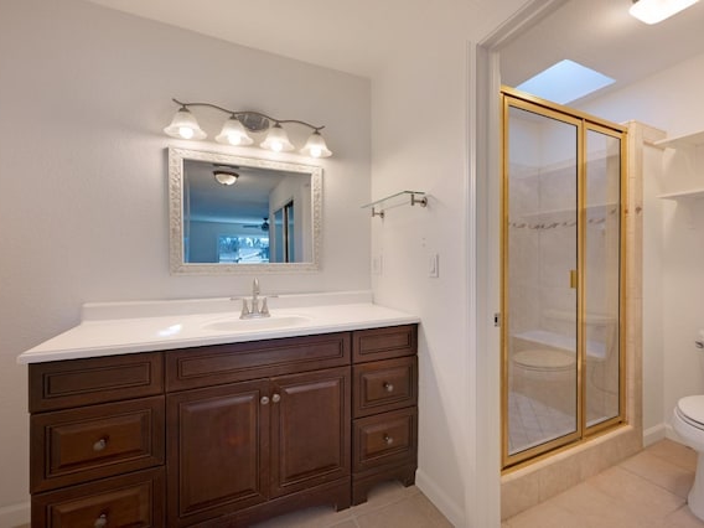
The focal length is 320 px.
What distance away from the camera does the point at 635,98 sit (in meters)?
2.12

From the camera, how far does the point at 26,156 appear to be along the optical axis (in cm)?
146

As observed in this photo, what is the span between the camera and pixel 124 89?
5.31ft

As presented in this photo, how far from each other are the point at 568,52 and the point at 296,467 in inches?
101

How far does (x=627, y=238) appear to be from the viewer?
1917 millimetres

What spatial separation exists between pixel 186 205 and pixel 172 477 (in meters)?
1.26

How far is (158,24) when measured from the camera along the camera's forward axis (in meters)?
1.68

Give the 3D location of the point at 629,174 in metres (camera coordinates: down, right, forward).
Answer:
(-0.55, 1.70, 1.91)

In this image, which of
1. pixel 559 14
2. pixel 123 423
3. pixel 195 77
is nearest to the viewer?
pixel 123 423

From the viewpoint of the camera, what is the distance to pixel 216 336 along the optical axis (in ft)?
4.07

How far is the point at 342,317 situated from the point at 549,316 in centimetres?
144

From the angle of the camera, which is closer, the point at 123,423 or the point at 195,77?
the point at 123,423

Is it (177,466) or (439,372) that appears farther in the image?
(439,372)

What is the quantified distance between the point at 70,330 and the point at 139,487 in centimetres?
77

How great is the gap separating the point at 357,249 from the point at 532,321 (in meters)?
1.24

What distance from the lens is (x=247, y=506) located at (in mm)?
1311

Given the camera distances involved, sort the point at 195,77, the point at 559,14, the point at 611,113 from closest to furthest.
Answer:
1. the point at 559,14
2. the point at 195,77
3. the point at 611,113

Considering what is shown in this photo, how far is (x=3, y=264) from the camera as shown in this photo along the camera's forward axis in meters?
1.43

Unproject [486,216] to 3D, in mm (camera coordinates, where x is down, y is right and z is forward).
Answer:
(-199, 561, 1303)

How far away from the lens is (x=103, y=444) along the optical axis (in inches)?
43.8

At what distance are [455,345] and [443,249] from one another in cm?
44

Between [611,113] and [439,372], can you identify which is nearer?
[439,372]

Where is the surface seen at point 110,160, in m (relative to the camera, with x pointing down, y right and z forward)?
(-0.51, -1.19, 1.59)
